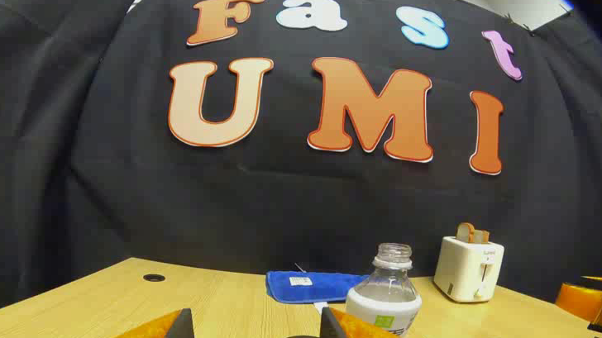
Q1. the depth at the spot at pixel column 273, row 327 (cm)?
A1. 35.6cm

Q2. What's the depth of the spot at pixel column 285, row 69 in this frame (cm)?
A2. 71.2cm

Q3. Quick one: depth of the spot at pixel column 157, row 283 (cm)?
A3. 46.2cm

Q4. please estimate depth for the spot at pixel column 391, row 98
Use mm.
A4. 718mm

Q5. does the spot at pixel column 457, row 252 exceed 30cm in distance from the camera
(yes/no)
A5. yes

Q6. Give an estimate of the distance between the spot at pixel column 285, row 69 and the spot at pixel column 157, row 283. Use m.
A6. 0.710m

